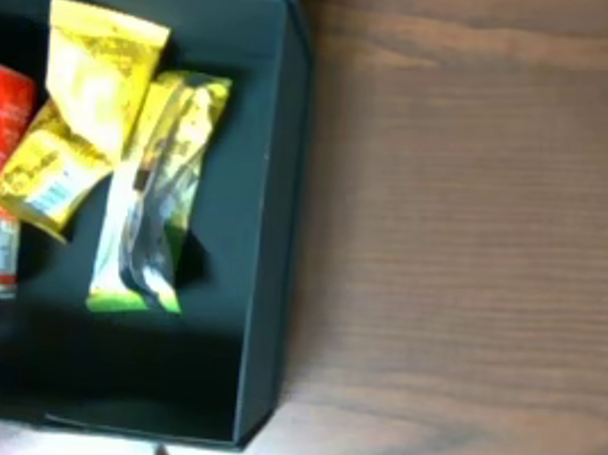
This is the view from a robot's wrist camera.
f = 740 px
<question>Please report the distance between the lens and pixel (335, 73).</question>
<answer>37.1 centimeters</answer>
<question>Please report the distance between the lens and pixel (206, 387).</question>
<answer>36.5 centimeters</answer>
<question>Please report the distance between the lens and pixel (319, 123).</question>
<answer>37.1 centimeters</answer>
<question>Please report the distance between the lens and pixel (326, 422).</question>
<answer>36.0 centimeters</answer>
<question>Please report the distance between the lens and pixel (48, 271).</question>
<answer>37.8 centimeters</answer>
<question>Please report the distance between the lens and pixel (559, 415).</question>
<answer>34.7 centimeters</answer>
